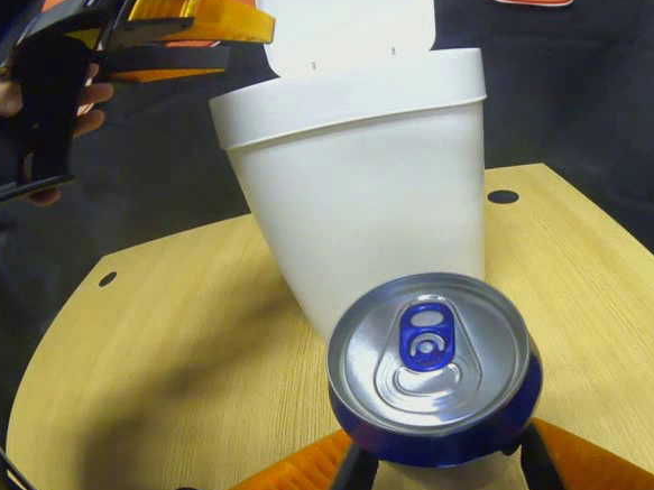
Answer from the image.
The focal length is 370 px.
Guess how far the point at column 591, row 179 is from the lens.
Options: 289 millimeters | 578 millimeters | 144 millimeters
578 millimeters
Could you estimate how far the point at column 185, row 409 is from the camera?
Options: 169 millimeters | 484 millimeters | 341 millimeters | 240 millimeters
341 millimeters
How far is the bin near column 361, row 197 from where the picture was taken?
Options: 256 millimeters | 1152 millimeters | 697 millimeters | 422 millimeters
256 millimeters
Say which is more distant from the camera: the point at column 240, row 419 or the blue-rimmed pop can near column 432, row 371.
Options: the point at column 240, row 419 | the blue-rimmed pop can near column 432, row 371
the point at column 240, row 419
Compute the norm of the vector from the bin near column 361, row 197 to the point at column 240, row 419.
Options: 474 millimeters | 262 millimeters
262 millimeters
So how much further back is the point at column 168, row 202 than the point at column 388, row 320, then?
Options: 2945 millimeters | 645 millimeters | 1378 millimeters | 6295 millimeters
645 millimeters
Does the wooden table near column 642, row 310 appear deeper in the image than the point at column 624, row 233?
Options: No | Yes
No
